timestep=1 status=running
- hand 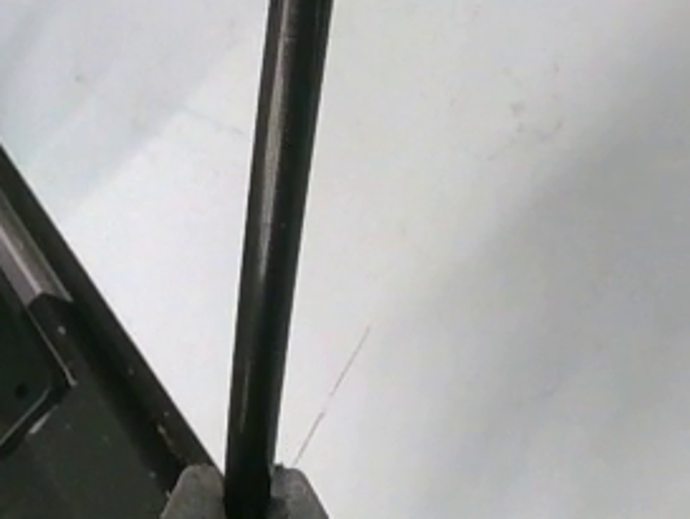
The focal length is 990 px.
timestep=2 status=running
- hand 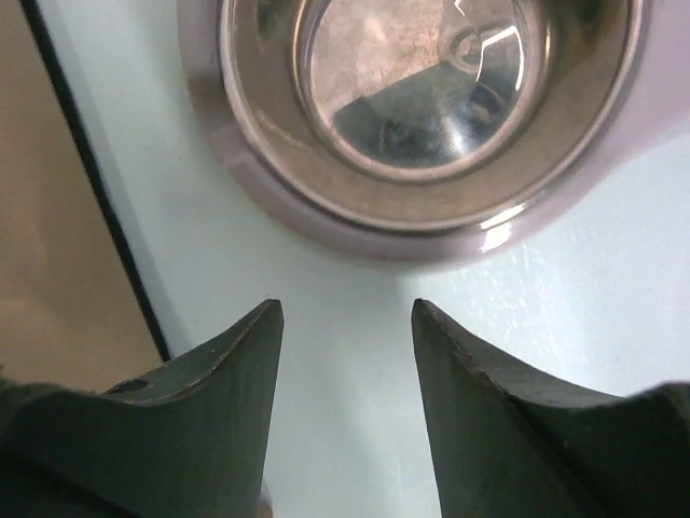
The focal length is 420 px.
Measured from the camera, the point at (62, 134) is 16 cm away.
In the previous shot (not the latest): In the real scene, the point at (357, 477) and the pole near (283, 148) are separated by 23 cm, point to point.
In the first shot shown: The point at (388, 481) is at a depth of 32 cm.
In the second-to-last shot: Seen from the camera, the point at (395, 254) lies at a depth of 34 cm.
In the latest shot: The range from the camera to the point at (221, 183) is 18 cm.
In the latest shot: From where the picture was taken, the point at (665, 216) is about 17 cm away.
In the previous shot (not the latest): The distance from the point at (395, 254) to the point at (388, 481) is 8 cm.
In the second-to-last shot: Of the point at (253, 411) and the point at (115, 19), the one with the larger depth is the point at (115, 19).
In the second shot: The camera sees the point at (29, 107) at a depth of 15 cm.
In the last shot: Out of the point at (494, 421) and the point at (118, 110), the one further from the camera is the point at (118, 110).
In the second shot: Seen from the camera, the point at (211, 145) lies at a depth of 18 cm.
